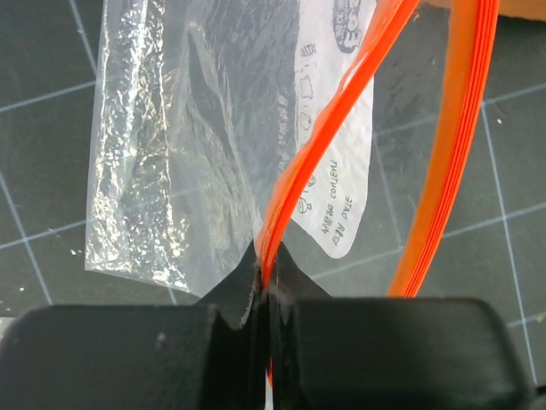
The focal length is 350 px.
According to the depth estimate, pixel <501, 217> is 32.6 centimetres from the camera.
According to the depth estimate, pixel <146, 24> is 28.2 centimetres from the camera.
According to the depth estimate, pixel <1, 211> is 29.7 centimetres from the camera.
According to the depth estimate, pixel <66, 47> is 28.4 centimetres from the camera.
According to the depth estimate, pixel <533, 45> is 30.6 centimetres from the camera.
